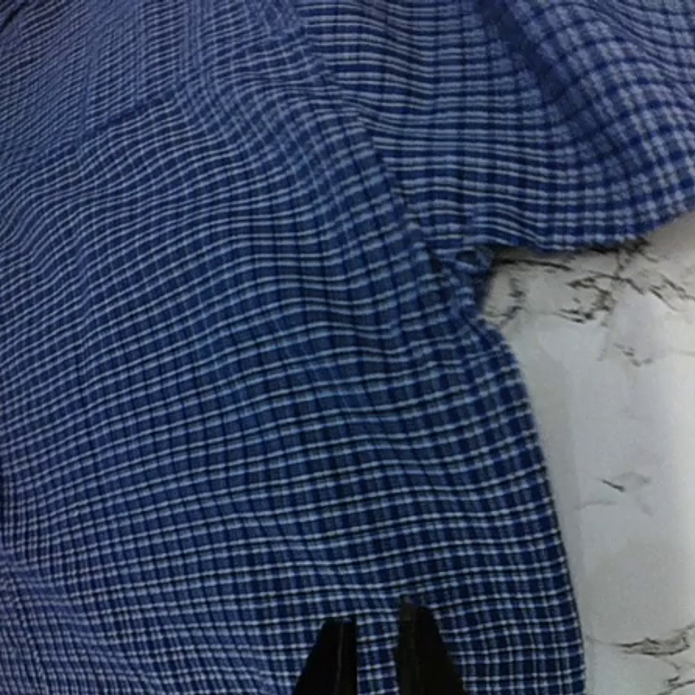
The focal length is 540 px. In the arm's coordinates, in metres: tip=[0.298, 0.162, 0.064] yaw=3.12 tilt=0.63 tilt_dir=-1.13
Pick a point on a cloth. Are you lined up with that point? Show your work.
Cloth: at (201, 405)
Where the gripper would land if lowered vertically: (362, 642)
Offset right in the image ≈ -0.073 m
Offset up in the image ≈ 0.048 m
Image right, in the arm's axes = (cos(yaw), sin(yaw)) = (cos(3.12), sin(3.12)) = (-1.000, 0.022)
Image up, in the arm's axes = (-sin(yaw), cos(yaw)) = (-0.022, -1.000)
Move = offset right · image right + offset up · image up = -0.073 · (-1.000, 0.022) + 0.048 · (-0.022, -1.000) = (0.072, -0.050) m
New position = tip + move = (0.298, 0.162) + (0.072, -0.050) = (0.370, 0.112) m
Distance to move = √(0.072² + (-0.050)²) = 0.088 m
Lined up (within 0.02 m)? 0.088 ≥ 0.02, so no
